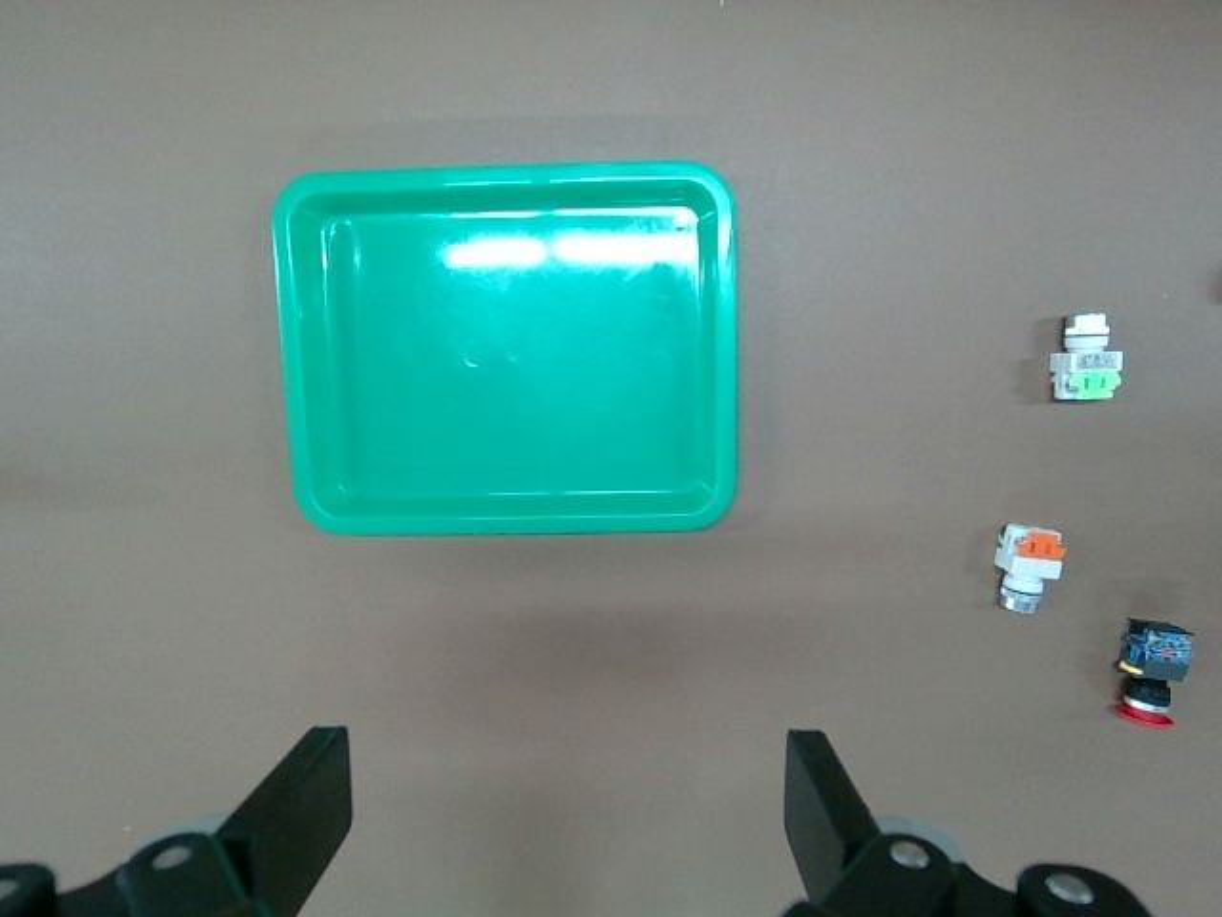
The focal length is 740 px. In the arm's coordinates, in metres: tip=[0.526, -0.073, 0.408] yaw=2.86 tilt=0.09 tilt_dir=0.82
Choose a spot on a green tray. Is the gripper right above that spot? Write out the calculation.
Green tray: pixel (510, 348)
Spot straight below the gripper: (625, 457)
Offset right in the picture: about -0.087 m
Offset up in the picture: about 0.084 m
Picture right, in the arm's axes = (cos(yaw), sin(yaw)) = (cos(2.86), sin(2.86)) = (-0.961, 0.278)
Picture up, in the arm's axes = (-sin(yaw), cos(yaw)) = (-0.278, -0.961)
Move = offset right * picture right + offset up * picture up = -0.087 * (-0.961, 0.278) + 0.084 * (-0.278, -0.961) = (0.060, -0.105) m
New position = tip + move = (0.526, -0.073) + (0.060, -0.105) = (0.586, -0.178) m
Distance to move = sqrt(0.060^2 + (-0.105)^2) = 0.121 m
Lined up (within 0.02 m)? 0.121 >= 0.02, so no
